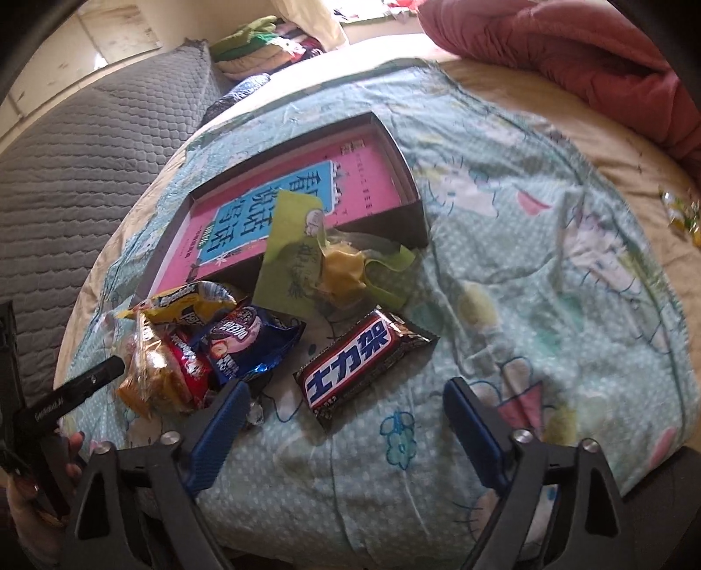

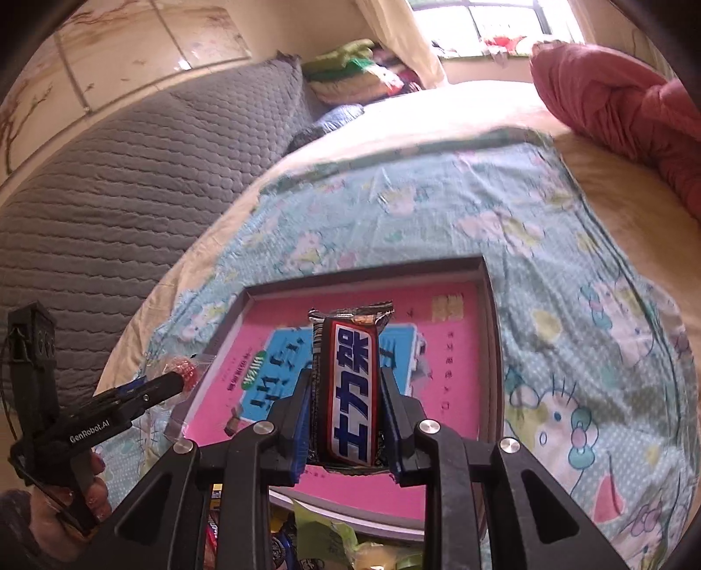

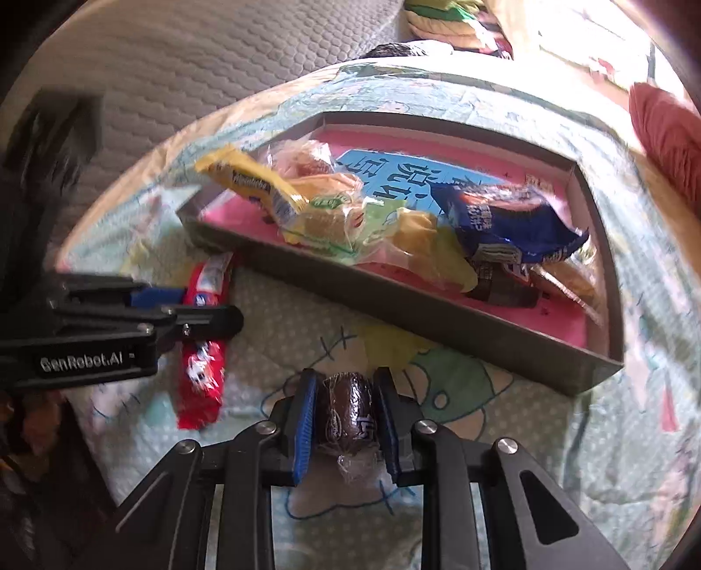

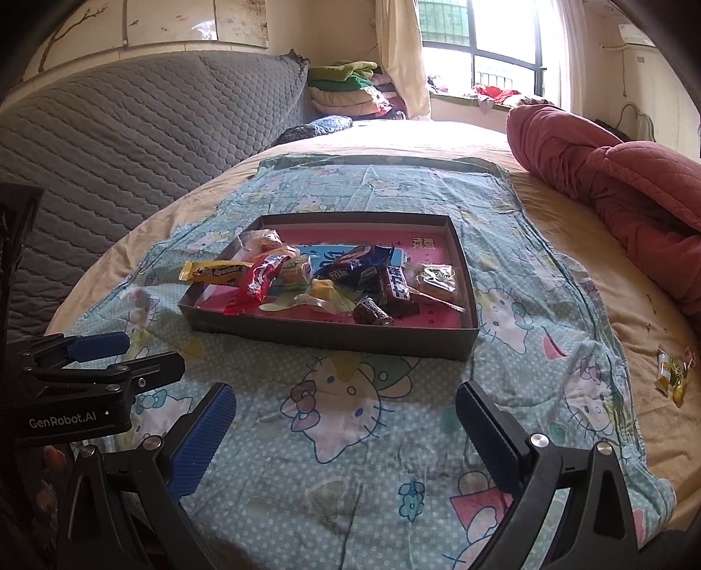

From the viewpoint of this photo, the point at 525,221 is 41.3 centimeters away.
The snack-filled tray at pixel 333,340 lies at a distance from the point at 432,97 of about 288.8 centimeters.
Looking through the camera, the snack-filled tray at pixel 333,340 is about 23.0 centimeters away.
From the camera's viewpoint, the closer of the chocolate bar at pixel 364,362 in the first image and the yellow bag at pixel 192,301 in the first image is the chocolate bar.
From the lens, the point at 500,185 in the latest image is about 52.4 centimeters away.
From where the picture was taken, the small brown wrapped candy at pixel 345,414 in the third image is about 9.5 centimeters away.
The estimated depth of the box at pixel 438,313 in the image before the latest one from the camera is 10.8 centimeters.
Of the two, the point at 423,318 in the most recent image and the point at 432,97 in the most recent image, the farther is the point at 432,97 in the most recent image.
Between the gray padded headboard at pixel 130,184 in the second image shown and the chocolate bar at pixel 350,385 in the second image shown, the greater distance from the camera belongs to the gray padded headboard.
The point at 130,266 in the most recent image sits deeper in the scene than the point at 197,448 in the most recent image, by 32.3 centimeters.
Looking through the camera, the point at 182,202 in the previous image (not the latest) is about 24.1 centimeters away.
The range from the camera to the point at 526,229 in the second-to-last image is 8.7 centimeters.
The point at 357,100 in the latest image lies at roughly 143.3 centimeters from the camera.
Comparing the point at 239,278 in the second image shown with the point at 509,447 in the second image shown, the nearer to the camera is the point at 509,447 in the second image shown.
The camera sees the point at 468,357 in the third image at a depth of 11.6 centimeters.
